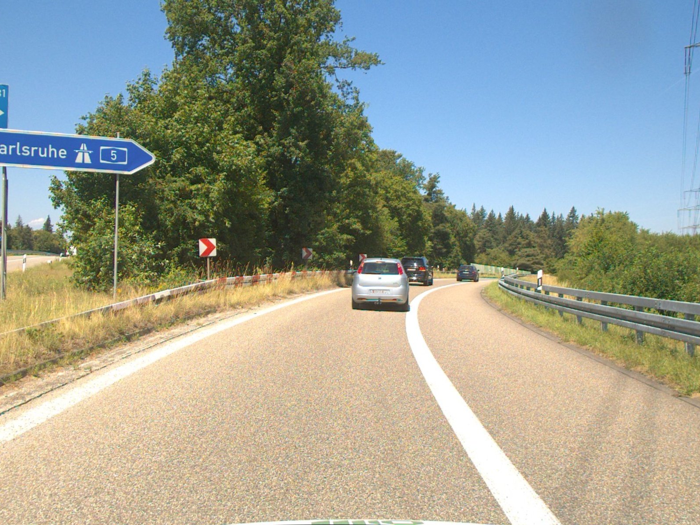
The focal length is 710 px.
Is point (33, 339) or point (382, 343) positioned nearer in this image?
point (33, 339)

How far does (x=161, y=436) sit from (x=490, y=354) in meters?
6.76

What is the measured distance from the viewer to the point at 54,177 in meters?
20.8

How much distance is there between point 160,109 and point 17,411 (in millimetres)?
21004

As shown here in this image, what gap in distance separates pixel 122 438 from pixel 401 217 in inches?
2897

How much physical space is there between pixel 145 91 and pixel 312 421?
22.8m

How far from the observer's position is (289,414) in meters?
6.61

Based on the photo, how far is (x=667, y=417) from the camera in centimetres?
709

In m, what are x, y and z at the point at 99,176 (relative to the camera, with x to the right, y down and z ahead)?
(-7.42, -2.43, 20.76)

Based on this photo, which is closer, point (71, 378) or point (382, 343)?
point (71, 378)

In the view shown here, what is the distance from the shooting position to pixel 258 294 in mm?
21488

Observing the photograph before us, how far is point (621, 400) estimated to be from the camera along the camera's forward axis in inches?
311

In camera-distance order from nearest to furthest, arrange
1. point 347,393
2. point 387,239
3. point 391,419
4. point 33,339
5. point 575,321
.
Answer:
point 391,419
point 347,393
point 33,339
point 575,321
point 387,239

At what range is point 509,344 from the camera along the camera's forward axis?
12.8 metres

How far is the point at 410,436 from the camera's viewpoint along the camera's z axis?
19.4 ft

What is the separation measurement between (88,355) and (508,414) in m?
5.62

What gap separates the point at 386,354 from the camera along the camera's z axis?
35.7 feet

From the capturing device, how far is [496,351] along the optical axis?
11.7 metres

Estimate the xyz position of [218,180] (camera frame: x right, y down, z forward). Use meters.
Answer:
(-5.11, -3.04, 27.17)

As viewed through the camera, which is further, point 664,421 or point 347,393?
point 347,393

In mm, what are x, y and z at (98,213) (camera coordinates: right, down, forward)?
(-7407, -1370, 20576)

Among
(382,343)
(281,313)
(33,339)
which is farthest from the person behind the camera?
(281,313)

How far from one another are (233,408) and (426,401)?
79.5 inches
